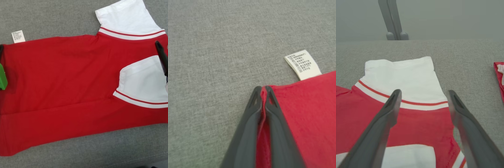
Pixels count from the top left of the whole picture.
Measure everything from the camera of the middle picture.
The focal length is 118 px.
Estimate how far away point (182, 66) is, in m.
0.102
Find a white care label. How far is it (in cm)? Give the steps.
Pixel: (303, 64)
Edges: (294, 52), (311, 77)
Span in pixels = sqrt((311 - 294)**2 + (77 - 52)**2) = 30 px
Physical span ~ 2.9 cm
Depth = focal length * physical span / span in pixels = 118 * 2.9 / 30 = 11.4 cm
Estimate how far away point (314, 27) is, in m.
0.136
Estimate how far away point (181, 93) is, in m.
0.092
